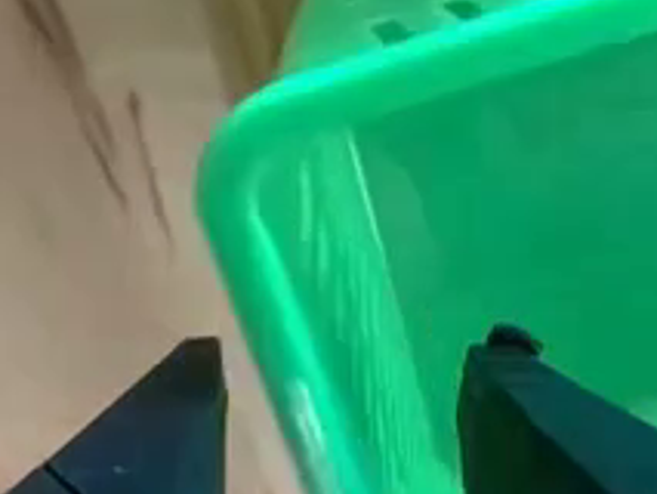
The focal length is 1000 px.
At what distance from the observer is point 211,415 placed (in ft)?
0.288

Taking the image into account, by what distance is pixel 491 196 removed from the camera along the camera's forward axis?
15.1 centimetres

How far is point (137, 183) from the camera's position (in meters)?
0.145

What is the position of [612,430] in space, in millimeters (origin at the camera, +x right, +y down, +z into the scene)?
(23, 15, 84)

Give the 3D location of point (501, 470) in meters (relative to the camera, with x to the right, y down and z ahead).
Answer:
(0.015, 0.020, 0.093)

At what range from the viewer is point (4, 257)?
0.483 feet

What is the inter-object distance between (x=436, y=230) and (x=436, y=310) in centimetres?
1.5

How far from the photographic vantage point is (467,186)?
0.149m

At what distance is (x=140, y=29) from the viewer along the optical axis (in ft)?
0.435

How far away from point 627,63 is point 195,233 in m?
0.067

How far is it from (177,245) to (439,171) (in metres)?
0.041

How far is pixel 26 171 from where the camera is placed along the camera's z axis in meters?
0.140

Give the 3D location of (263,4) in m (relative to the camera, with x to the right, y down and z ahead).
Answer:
(-0.009, -0.033, 0.133)

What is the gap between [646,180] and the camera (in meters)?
0.155

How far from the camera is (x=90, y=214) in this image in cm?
14.6
